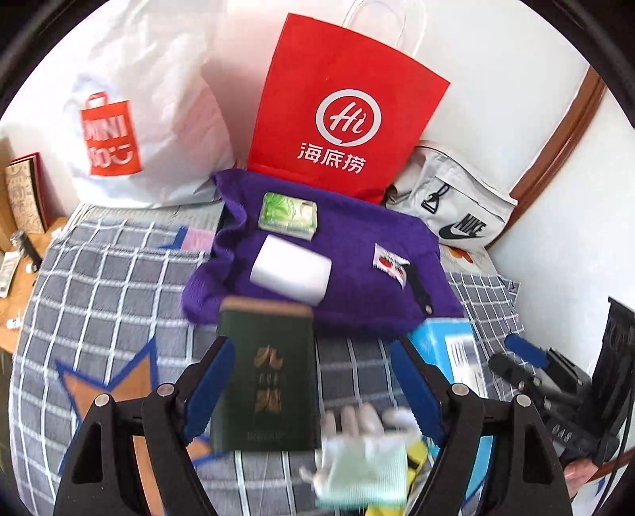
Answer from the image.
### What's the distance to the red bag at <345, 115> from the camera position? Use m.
0.259 m

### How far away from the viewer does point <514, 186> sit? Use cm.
50.8 cm

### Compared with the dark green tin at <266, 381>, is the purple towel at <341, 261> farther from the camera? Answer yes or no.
yes

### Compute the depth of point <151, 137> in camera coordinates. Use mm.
169 mm

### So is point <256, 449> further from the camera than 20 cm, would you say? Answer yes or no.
no

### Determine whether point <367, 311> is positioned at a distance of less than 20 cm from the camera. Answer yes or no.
no

